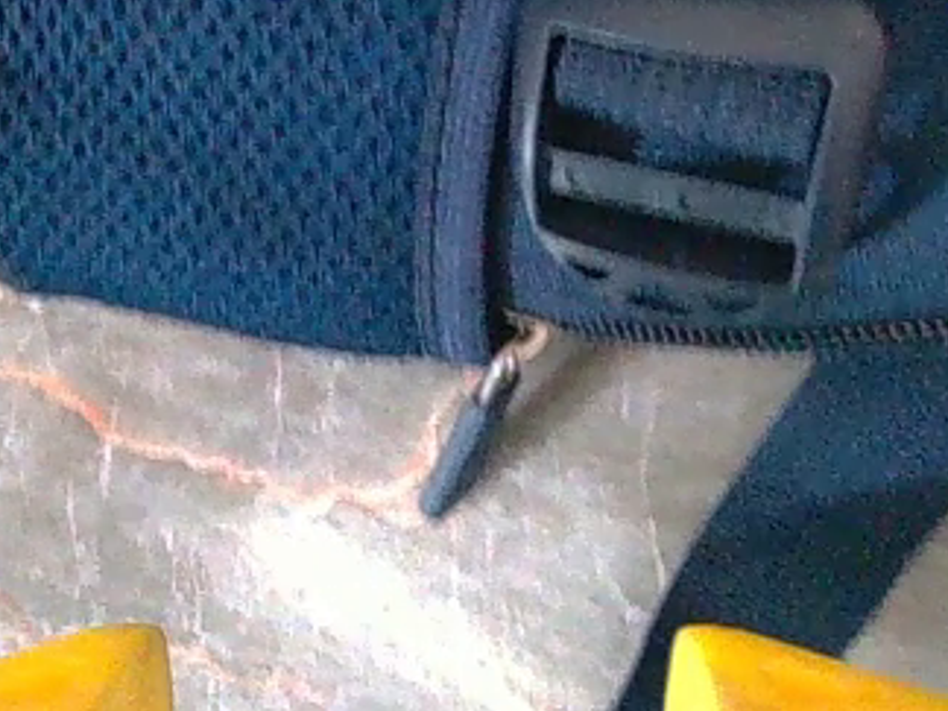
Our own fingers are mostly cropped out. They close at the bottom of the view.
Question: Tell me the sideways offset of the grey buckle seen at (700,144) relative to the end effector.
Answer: Roughly 2.6 centimetres right.

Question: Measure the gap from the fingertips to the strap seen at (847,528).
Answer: About 8.2 centimetres straight-line.

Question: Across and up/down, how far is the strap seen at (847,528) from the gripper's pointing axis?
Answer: Move the gripper 5.7 centimetres right and 2.8 centimetres down.

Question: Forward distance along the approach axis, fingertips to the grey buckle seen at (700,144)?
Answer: 3.1 centimetres ahead.

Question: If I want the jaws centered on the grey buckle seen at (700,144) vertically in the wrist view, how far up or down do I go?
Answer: You need 3.5 centimetres up.

